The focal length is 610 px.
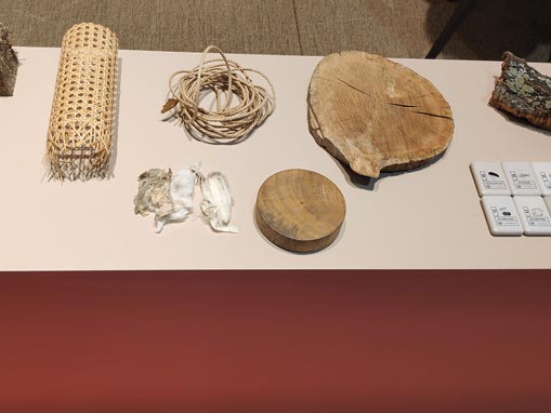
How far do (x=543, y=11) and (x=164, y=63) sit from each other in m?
2.10

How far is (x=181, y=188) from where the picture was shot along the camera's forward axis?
114 cm

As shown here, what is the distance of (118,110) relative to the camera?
1.27 metres

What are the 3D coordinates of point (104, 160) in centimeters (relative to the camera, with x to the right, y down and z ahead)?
(-33, -9, 115)

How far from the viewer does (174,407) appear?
1517 mm

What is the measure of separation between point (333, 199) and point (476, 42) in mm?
1787

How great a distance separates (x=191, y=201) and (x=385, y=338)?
0.54 meters

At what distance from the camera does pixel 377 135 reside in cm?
123

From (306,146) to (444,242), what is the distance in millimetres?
336

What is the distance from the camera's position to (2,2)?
7.90ft

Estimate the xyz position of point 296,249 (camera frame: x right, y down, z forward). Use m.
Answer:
(0.04, 0.08, 1.10)

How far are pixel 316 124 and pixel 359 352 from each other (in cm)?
53

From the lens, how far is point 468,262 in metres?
1.15

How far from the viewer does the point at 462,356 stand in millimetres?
1440

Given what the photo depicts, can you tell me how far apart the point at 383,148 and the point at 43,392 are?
0.95 metres

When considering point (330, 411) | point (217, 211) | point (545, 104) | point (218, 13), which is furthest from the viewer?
point (218, 13)

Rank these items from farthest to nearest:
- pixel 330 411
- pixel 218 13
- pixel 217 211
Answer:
pixel 218 13 → pixel 330 411 → pixel 217 211

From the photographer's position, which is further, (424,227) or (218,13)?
(218,13)

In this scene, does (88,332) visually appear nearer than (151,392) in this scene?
Yes

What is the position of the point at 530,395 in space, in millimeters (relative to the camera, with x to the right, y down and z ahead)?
(674, 499, 1635)

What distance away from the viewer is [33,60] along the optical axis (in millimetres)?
1313

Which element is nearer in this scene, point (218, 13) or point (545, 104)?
point (545, 104)

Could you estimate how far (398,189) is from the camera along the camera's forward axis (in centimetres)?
124
